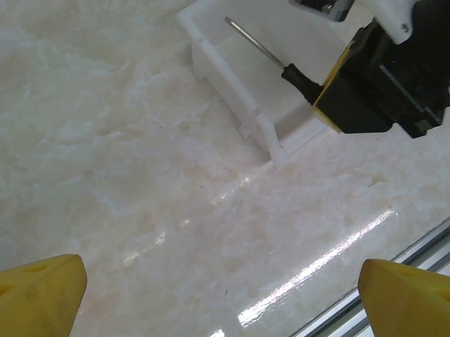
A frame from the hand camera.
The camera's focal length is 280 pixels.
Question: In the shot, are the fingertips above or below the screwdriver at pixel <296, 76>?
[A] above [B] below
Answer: [B] below

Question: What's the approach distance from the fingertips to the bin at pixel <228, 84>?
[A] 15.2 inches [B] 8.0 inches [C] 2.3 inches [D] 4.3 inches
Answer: [B] 8.0 inches

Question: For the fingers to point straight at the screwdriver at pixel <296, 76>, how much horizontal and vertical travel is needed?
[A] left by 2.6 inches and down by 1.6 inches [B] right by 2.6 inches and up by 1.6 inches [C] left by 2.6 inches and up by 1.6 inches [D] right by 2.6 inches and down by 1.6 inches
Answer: [B] right by 2.6 inches and up by 1.6 inches

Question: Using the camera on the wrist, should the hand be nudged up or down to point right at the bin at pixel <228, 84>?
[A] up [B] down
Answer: [A] up

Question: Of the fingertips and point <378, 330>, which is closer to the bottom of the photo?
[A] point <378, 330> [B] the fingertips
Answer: [A] point <378, 330>

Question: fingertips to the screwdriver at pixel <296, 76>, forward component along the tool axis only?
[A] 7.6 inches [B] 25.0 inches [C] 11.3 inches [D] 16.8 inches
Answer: [A] 7.6 inches

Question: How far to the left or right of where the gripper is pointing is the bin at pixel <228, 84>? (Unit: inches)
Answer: right by 0.2 inches

